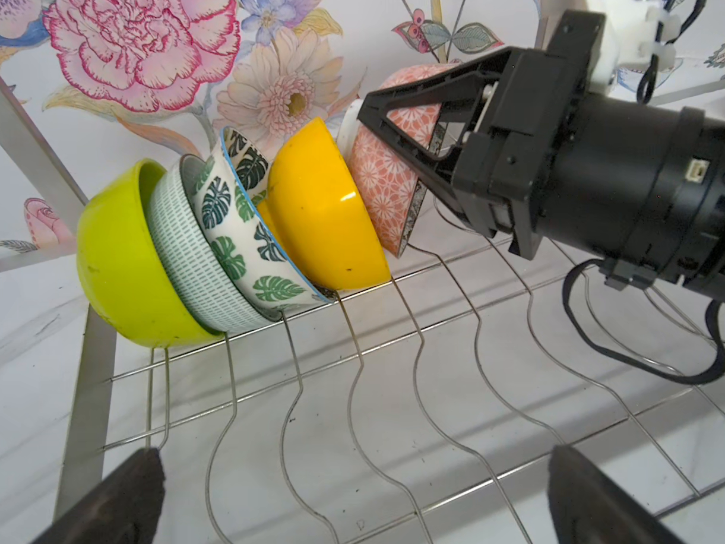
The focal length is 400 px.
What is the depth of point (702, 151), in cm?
12.9
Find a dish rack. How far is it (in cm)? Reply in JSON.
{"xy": [355, 434], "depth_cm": 24.6}
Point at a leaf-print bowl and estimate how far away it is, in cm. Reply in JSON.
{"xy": [272, 282], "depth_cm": 21.7}
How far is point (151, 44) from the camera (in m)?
0.349
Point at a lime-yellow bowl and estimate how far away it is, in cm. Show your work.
Pixel: (126, 282)
Edge pixels: (109, 185), (161, 347)
Size in the image = sqrt((161 - 109)^2 + (347 - 185)^2) = 170 px
Real size ≈ 8.8 cm
Depth = focal length * real size / size in the image = 400 * 8.8 / 170 = 20.7 cm
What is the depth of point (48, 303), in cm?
35.2
